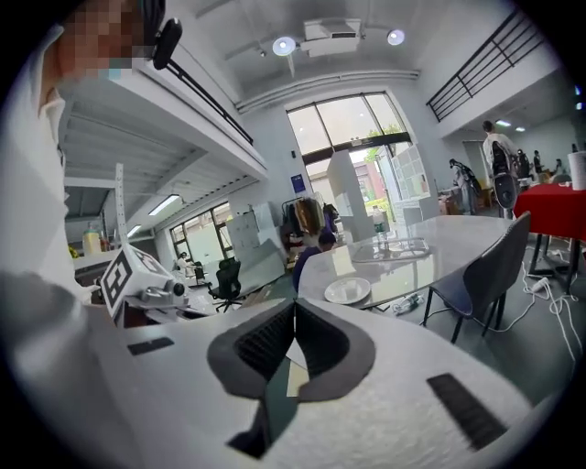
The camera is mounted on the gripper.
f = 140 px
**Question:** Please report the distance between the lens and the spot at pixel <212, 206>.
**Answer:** around 416 cm

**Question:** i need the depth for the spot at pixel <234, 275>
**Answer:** around 237 cm

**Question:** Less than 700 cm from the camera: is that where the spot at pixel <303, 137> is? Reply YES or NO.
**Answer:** YES

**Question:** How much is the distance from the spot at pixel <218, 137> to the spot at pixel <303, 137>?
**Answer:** around 282 cm

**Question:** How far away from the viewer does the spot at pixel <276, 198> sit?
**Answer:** around 365 cm

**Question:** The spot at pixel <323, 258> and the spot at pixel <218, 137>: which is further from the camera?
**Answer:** the spot at pixel <218, 137>

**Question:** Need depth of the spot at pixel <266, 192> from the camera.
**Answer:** around 368 cm

